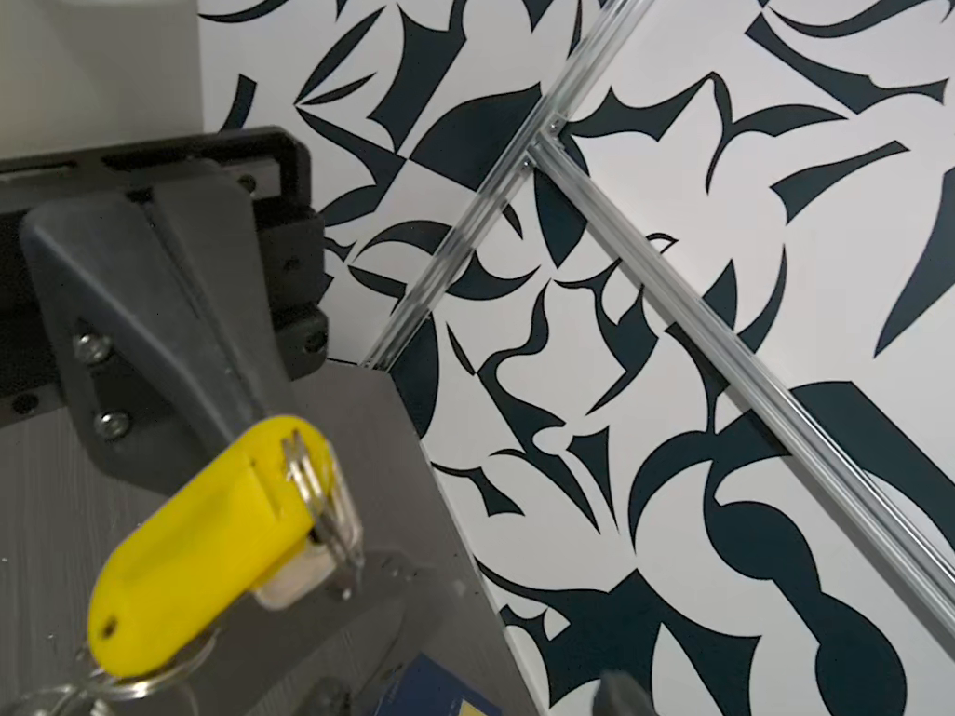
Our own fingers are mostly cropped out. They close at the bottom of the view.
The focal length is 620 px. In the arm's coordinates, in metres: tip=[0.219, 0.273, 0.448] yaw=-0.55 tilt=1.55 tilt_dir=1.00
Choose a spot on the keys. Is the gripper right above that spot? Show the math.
Keys: pixel (205, 547)
Going straight down, the gripper lands: below the image
Error right in the image ~ -0.043 m
Error up in the image ~ 0.020 m
Image right, in the arm's axes = (cos(yaw), sin(yaw)) = (cos(-0.55), sin(-0.55)) = (0.853, -0.523)
Image up, in the arm's axes = (-sin(yaw), cos(yaw)) = (0.523, 0.853)
Move = error right * image right + error up * image up = -0.043 * (0.853, -0.523) + 0.020 * (0.523, 0.853) = (-0.026, 0.040) m
Target = tip + move = (0.219, 0.273) + (-0.026, 0.040) = (0.193, 0.313) m
Length of the move = sqrt((-0.026)**2 + 0.040**2) = 0.048 m
Lined up (within 0.02 m)? 0.048 >= 0.02, so no
